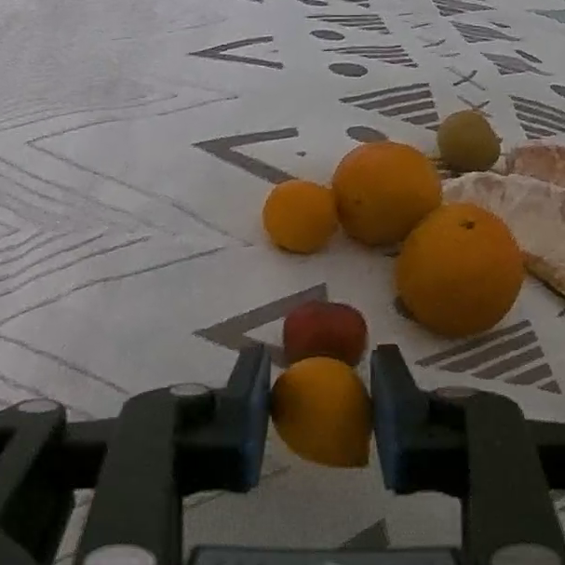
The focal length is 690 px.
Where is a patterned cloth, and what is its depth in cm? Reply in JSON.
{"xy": [33, 199], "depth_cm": 22.0}
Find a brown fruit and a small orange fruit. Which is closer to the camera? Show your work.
Brown fruit: at (318, 329), depth ≈ 18.1 cm
Small orange fruit: at (458, 275), depth ≈ 20.4 cm
Depths: 18.1 < 20.4
Closer to the camera: brown fruit
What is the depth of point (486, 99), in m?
0.339
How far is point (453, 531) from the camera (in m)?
0.161
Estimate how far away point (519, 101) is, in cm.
34.5
